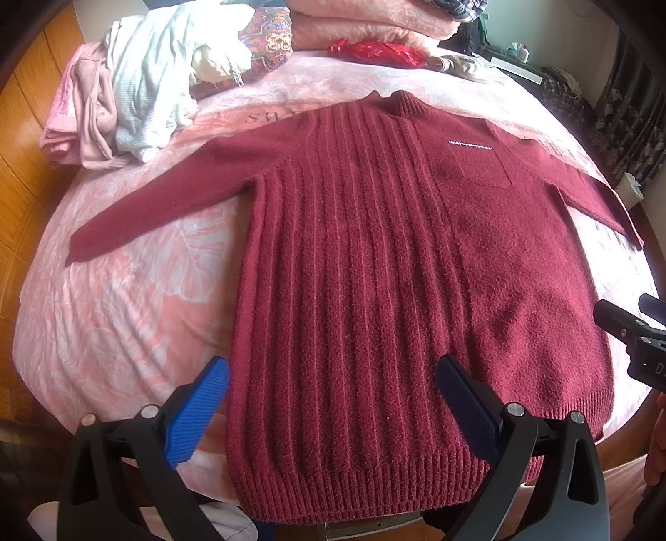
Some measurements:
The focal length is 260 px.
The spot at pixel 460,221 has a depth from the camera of 26.1 centimeters.
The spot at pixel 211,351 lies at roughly 22.4 centimeters from the camera.
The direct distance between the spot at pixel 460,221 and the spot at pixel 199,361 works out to 31.9 centimeters.
